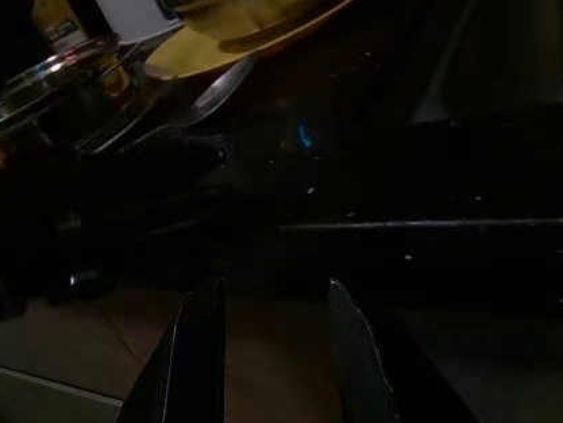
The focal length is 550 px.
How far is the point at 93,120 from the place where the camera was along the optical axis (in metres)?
0.393

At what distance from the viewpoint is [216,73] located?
39.1 centimetres

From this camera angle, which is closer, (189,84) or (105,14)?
(189,84)

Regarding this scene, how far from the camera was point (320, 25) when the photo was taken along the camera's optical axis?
38.4 centimetres

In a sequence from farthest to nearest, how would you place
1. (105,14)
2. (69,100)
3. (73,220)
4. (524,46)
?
(105,14)
(524,46)
(69,100)
(73,220)

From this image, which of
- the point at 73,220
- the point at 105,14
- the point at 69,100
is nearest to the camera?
the point at 73,220

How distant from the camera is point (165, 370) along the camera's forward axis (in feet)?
0.251

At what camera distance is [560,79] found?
21.28 inches

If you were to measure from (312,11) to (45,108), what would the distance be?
0.208 meters

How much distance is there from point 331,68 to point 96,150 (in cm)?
17.3

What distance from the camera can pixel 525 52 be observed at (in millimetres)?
503

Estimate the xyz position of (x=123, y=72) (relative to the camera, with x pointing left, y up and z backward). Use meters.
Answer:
(0.125, 0.111, -0.422)

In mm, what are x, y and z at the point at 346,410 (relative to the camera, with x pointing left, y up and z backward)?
(-10, -32, -87)

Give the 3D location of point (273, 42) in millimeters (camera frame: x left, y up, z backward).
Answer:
(6, 117, -378)

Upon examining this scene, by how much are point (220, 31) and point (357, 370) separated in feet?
1.239

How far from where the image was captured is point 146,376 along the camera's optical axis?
78 millimetres

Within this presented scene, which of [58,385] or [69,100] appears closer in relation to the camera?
[69,100]

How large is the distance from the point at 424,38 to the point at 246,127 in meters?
0.150

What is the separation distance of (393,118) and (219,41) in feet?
0.701

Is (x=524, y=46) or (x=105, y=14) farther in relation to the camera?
(x=105, y=14)

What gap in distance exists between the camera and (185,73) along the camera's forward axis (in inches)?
17.13

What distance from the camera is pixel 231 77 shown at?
36.5 centimetres

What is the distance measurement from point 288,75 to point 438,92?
9.7 cm
